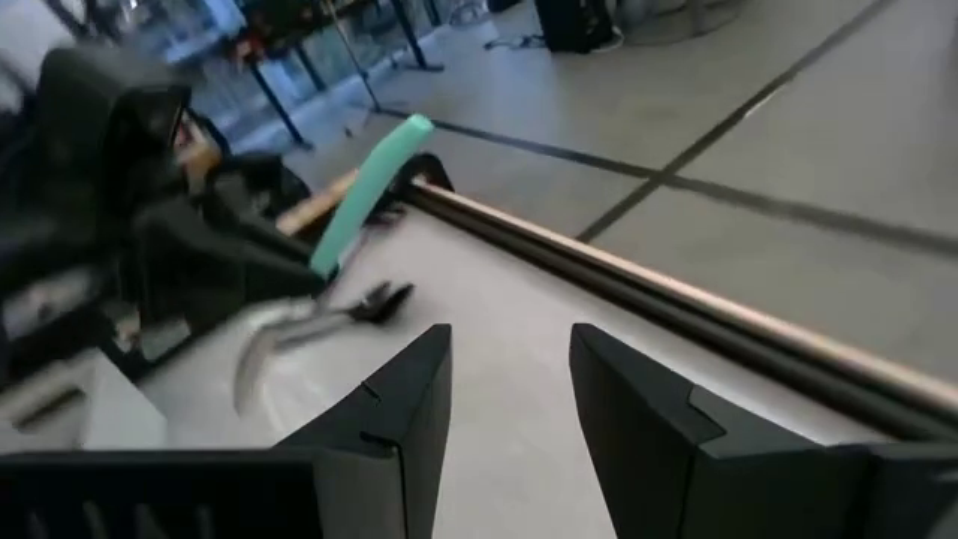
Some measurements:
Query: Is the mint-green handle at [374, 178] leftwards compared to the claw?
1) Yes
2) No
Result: 1
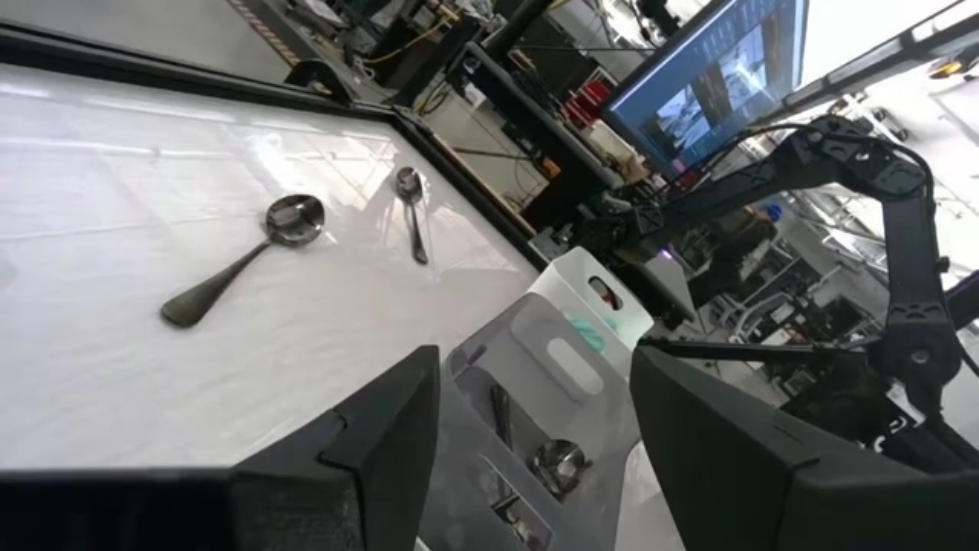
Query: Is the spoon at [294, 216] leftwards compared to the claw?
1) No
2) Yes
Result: 2
